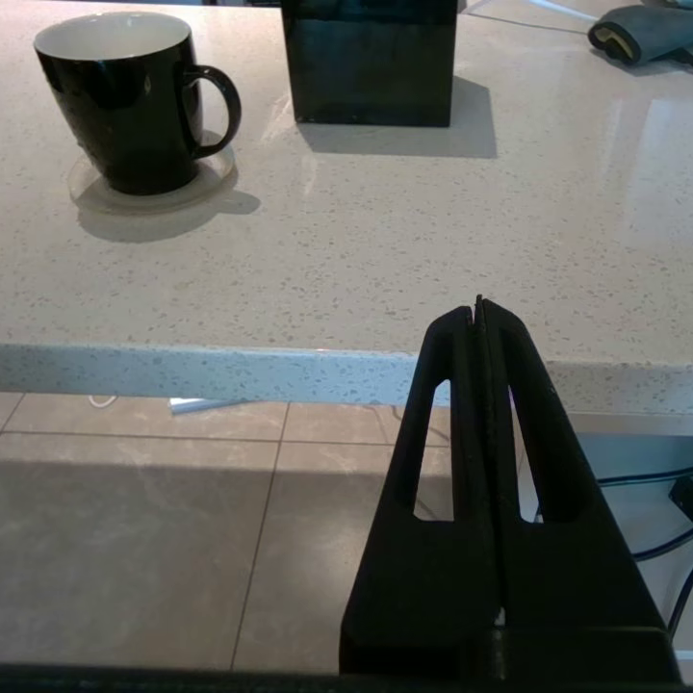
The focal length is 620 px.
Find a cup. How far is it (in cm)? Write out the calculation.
Pixel: (124, 75)
Edges: (71, 129), (197, 64)
Size in the image = sqrt((197 - 71)^2 + (129 - 64)^2) = 142 px
Real size ≈ 8.9 cm
Depth = focal length * real size / size in the image = 620 * 8.9 / 142 = 38.9 cm
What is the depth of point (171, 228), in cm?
38.1
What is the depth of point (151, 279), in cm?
34.7
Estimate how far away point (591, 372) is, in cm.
31.6
